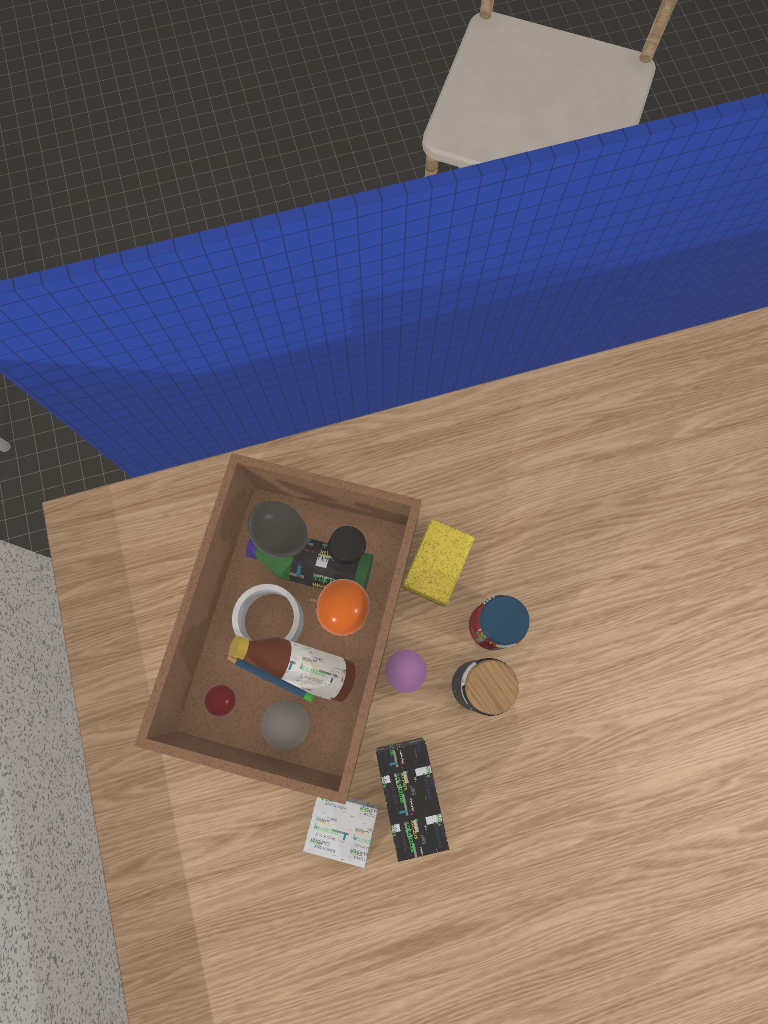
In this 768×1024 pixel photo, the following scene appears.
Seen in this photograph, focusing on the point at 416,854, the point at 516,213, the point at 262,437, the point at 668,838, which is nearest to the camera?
the point at 416,854

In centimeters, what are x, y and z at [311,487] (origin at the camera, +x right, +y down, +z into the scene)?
(-9.9, -3.3, 89.0)

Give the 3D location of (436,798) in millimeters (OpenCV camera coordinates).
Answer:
(65, 354, 806)

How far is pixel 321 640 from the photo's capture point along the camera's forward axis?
3.023ft

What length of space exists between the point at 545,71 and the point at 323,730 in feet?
4.876

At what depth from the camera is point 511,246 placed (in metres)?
1.051

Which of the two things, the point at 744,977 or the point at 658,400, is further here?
the point at 658,400

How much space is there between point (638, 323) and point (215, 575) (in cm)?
112.6

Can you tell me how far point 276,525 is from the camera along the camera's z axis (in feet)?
2.939

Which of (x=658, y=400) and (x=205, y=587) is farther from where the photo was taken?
(x=658, y=400)

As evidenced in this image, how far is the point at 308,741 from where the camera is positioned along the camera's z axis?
88.8cm

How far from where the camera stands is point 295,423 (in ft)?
4.822

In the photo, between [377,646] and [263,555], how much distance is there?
0.215 m

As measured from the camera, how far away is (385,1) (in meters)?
2.117

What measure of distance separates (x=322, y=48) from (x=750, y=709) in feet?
7.254

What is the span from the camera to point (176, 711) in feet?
2.853

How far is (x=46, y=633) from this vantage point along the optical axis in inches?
45.99
